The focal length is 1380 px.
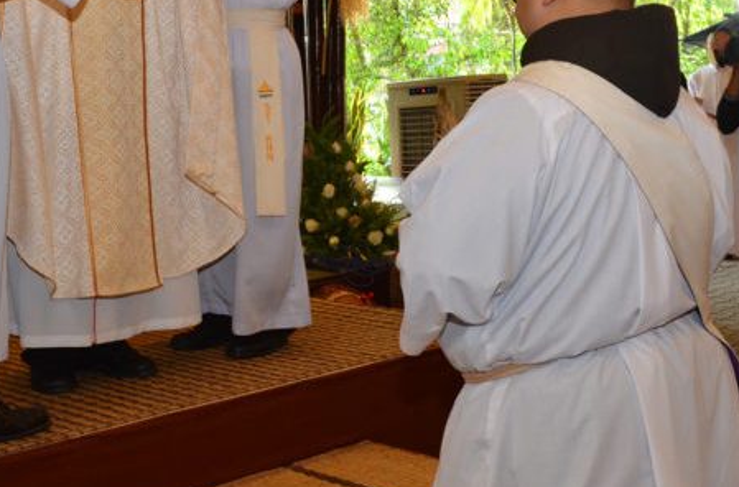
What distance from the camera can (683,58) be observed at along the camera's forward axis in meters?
16.6

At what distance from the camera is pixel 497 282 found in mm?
2327

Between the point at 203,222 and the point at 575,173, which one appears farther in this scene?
the point at 203,222

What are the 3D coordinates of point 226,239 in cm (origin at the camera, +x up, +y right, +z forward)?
(1, -43, 409)

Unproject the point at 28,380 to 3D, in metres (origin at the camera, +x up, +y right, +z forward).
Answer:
(-0.40, -0.99, 3.96)

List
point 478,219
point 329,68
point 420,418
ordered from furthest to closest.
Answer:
point 329,68 → point 420,418 → point 478,219

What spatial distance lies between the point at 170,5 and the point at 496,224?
79.5 inches

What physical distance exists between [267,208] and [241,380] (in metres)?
0.59

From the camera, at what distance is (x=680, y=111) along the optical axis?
2.69 meters

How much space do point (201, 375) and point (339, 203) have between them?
245 centimetres

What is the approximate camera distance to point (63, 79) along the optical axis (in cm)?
375

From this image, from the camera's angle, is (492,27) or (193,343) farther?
(492,27)

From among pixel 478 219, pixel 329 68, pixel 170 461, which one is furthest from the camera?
pixel 329 68

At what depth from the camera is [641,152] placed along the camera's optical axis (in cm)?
238

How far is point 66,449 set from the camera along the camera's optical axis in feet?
10.8

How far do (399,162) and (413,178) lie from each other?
8767 millimetres

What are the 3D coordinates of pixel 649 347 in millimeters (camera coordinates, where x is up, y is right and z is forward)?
(-176, 475, 2431)

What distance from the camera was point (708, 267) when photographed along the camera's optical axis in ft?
8.40

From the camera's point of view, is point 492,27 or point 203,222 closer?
point 203,222

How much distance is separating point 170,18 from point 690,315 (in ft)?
6.71

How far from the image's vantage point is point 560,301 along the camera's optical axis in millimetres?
2379

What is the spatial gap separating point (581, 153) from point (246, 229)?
1.97 metres

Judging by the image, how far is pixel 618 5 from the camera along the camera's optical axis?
8.25 ft
